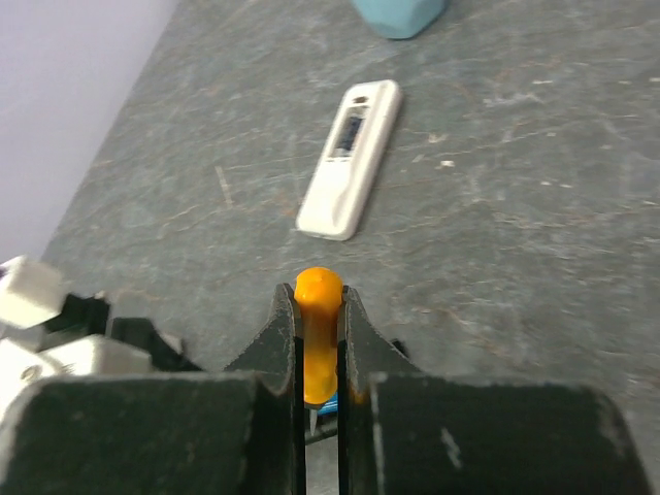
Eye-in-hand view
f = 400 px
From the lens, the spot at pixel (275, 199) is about 14.0in away.
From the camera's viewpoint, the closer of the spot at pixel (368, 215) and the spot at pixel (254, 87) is the spot at pixel (368, 215).
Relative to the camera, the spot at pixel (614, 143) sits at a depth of 8.5in.
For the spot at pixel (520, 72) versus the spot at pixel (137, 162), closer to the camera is the spot at pixel (520, 72).
